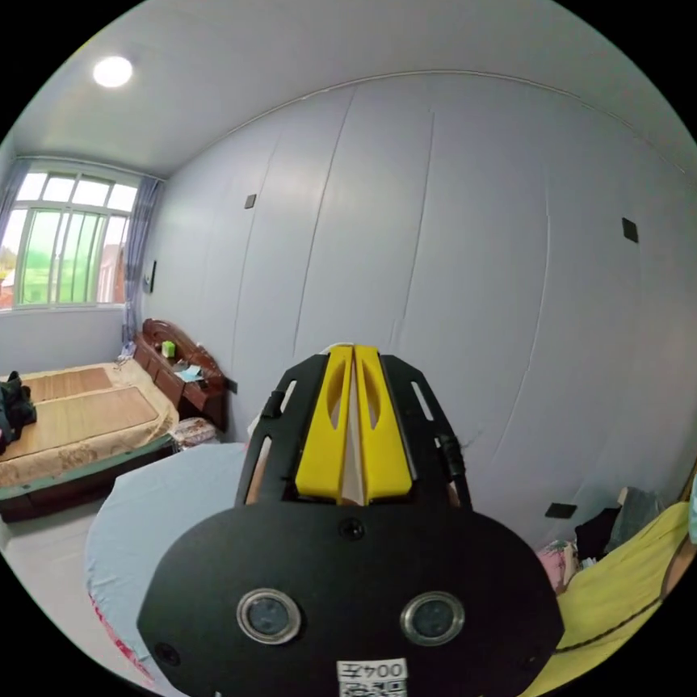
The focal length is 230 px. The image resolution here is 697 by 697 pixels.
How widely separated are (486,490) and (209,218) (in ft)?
10.24

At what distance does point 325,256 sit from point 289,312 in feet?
1.38

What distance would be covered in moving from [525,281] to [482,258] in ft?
0.77

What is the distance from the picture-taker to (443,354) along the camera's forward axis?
105.1cm

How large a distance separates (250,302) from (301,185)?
91.5cm

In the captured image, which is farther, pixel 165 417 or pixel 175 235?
pixel 175 235

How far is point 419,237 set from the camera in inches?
40.79

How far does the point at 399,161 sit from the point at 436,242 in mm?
559

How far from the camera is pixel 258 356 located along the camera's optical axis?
1604mm

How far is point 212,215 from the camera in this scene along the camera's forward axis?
1779 mm

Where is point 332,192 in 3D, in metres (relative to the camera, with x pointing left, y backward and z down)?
(0.105, -1.215, -0.963)

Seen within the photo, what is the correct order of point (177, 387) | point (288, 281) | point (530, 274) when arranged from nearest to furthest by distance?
point (530, 274)
point (288, 281)
point (177, 387)

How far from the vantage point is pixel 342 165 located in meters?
1.17

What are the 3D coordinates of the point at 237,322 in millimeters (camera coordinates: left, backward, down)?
(889, -1682, -208)

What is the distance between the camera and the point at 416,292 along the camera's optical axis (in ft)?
3.54

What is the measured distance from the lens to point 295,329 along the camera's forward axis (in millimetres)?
1423

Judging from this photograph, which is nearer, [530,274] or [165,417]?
[530,274]

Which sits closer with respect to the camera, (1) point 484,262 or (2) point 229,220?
(1) point 484,262

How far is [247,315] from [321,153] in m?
1.29

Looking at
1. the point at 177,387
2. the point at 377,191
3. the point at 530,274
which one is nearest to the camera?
the point at 530,274

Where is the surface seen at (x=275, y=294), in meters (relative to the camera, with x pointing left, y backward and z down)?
(0.500, -1.473, -0.367)

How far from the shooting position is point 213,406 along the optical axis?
5.673 feet

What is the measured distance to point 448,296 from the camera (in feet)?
3.33
